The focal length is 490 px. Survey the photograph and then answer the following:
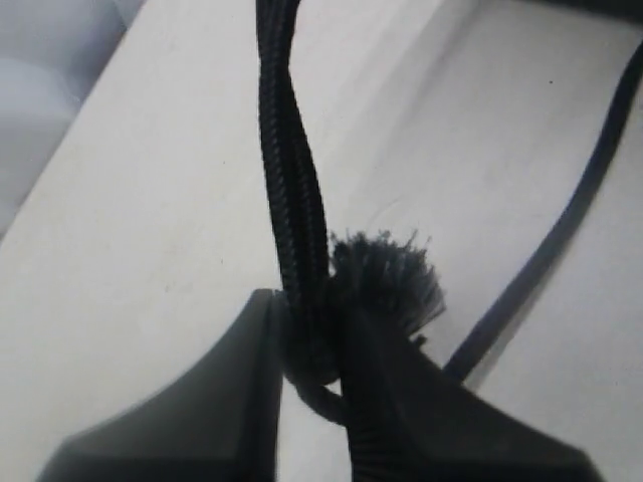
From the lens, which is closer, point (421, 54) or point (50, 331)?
point (421, 54)

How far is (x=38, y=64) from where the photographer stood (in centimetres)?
35.5

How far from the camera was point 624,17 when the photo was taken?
231mm

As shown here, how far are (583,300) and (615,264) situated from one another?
0.020 meters

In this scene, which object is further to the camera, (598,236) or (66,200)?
(66,200)

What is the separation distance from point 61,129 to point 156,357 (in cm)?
19.9

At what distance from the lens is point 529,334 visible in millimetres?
219

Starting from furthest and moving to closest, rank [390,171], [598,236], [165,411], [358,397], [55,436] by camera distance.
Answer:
[55,436] > [390,171] > [598,236] > [358,397] > [165,411]

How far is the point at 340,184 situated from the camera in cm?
27.4

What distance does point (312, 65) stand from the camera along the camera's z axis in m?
0.303

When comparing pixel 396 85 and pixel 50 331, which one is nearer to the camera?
pixel 396 85

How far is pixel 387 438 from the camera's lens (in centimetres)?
6.2

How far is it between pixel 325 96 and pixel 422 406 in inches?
9.65

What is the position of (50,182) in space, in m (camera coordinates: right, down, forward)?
(-0.204, -0.028, 0.379)

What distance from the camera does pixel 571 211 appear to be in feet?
0.733

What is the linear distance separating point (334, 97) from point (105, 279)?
193 mm

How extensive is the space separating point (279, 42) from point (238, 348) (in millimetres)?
68

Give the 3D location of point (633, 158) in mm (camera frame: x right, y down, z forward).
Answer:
(136, -26, 217)

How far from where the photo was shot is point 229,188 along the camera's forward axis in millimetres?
308

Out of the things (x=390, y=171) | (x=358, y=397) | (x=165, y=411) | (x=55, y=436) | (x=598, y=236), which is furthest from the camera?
(x=55, y=436)

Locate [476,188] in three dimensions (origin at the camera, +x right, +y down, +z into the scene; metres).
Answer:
(0.077, -0.015, 0.243)

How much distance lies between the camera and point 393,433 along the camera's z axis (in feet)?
0.199

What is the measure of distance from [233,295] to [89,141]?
17.9 cm
